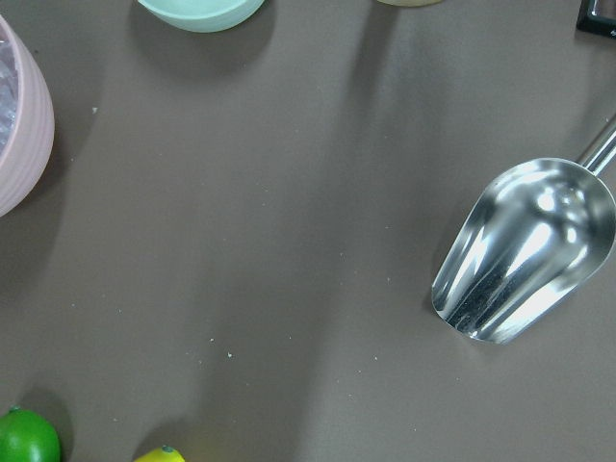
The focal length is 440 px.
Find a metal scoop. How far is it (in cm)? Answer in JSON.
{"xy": [535, 236], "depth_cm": 33.3}
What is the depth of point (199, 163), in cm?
38.6
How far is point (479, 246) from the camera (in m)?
0.34
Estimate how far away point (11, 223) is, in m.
0.39
